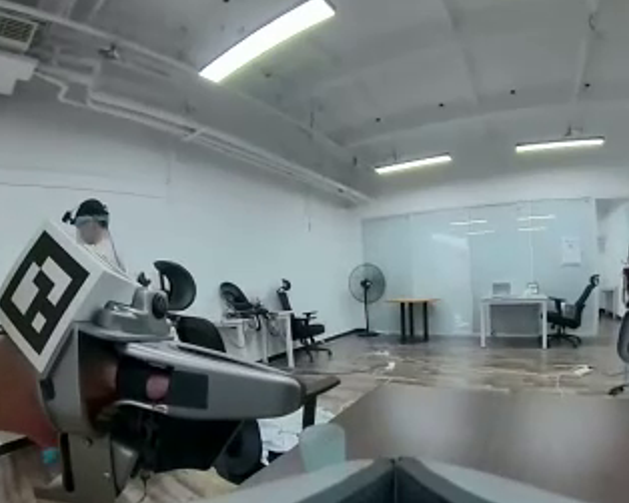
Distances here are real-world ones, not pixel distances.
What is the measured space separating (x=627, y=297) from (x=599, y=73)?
3156 millimetres

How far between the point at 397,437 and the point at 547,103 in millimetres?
4896

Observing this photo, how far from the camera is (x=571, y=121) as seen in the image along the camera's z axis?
3586 millimetres

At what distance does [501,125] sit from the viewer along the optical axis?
14.057 ft

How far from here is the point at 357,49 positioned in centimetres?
339.3

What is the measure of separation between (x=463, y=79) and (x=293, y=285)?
389.6 centimetres

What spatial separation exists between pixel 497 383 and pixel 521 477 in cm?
266.7

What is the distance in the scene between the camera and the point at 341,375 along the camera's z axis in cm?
332.6

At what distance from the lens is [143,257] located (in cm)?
314.6

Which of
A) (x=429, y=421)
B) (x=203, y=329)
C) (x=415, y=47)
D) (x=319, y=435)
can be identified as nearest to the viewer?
(x=319, y=435)

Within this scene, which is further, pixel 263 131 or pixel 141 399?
pixel 263 131

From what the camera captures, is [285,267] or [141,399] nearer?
[141,399]

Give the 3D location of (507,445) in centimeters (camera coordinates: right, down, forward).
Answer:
(36.4, 37.5, 42.5)

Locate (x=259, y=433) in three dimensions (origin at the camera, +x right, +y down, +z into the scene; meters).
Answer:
(-0.242, 0.680, 1.045)

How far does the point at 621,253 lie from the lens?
11.078 feet

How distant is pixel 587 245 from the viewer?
3.564 m

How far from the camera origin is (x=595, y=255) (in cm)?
346.0

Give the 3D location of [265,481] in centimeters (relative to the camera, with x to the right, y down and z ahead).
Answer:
(-11.2, 40.6, 46.1)

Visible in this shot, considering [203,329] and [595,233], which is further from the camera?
[595,233]

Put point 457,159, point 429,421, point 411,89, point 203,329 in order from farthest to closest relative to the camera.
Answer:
point 457,159, point 411,89, point 203,329, point 429,421

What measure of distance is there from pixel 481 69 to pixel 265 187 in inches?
133.47

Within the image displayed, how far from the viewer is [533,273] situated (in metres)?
4.081

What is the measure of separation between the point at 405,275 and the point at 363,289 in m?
0.900
